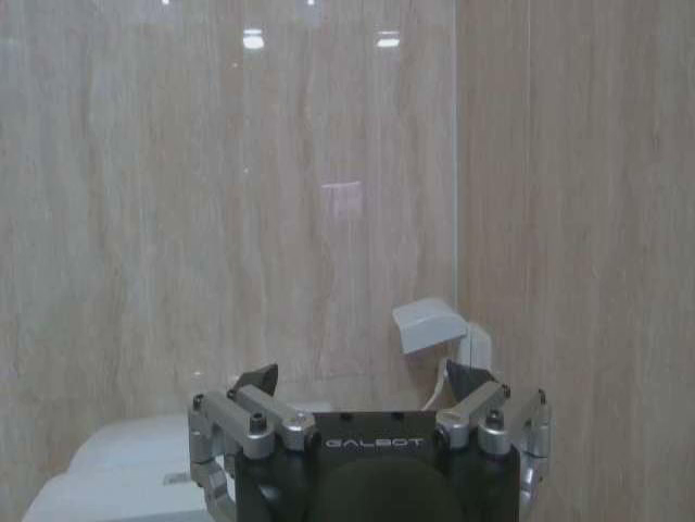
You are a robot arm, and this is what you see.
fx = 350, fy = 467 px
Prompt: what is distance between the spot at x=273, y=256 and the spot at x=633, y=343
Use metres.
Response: The distance is about 0.558m.

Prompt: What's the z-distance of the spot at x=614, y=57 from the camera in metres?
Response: It's roughly 0.363m from the lens.

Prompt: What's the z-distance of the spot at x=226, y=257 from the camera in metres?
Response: Close to 0.682m.

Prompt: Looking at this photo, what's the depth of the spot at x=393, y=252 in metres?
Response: 0.710m.

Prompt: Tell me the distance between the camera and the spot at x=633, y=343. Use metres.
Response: It's roughly 0.345m from the lens.

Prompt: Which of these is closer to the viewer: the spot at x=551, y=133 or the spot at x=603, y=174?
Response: Should be the spot at x=603, y=174.

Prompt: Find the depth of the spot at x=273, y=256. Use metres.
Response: 0.691m.

